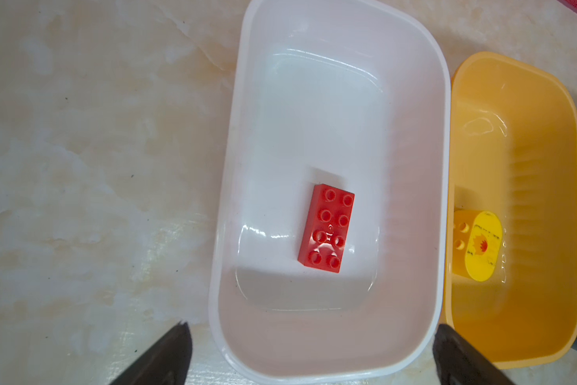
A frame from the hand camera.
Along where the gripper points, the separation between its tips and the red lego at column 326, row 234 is 11.2 cm.
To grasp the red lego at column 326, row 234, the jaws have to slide right.
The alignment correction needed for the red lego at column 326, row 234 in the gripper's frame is 1.4 cm right and 4.0 cm down.
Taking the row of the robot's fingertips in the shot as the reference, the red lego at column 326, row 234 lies above it.
